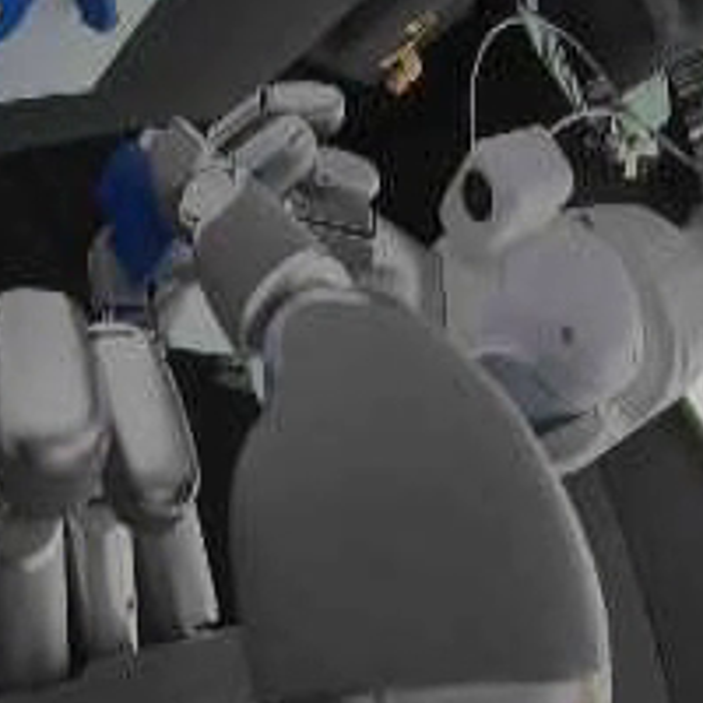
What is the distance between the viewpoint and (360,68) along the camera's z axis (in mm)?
1621

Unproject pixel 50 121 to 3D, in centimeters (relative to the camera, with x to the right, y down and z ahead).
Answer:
(-22.0, -14.5, 29.4)

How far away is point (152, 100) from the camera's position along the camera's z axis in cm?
41.5

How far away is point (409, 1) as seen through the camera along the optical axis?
1.31 m

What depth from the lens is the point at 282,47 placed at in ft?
1.85

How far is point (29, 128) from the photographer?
27.8 centimetres

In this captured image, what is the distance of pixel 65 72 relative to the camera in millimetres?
248

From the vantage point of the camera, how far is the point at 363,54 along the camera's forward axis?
1.51 m

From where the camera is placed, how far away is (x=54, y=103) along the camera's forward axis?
27.7cm

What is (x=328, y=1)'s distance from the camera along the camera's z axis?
520 mm
